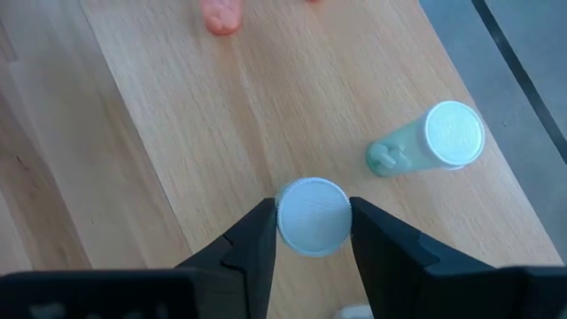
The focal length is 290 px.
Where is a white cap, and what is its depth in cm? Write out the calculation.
Location: (314, 204)
Edge pixels: (313, 177), (315, 256)
Span in pixels = √((315 - 313)² + (256 - 177)²) = 79 px
Physical span ≈ 2.6 cm
Depth = focal length · physical span / span in pixels = 290 · 2.6 / 79 = 9.5 cm
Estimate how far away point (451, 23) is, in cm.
141.9
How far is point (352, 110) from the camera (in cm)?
17.5
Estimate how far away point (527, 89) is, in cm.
142.6
